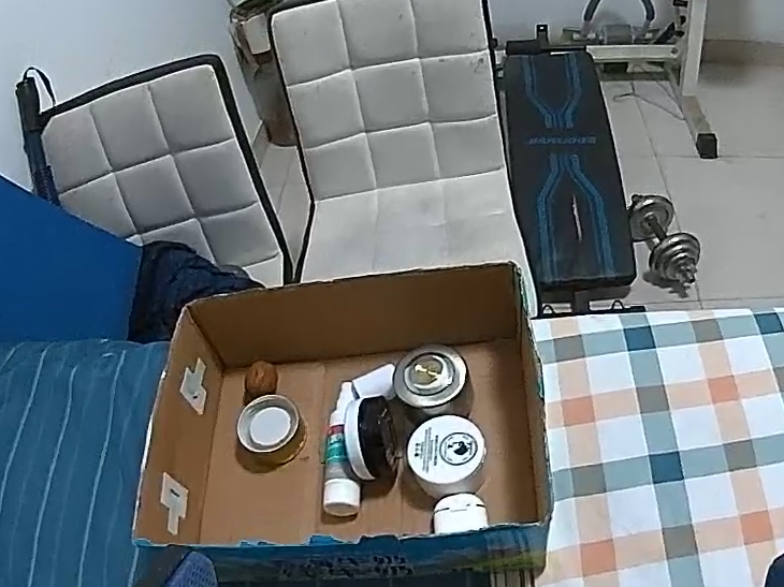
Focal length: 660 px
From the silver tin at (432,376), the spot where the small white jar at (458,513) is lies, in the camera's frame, 2 cm to the right, 11 cm down and 4 cm back.
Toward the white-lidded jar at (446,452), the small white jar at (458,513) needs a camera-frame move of 1 cm to the left, 5 cm up and 2 cm forward.
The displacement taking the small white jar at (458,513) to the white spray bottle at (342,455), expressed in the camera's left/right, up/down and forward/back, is 10 cm to the left, 4 cm up and 3 cm forward.
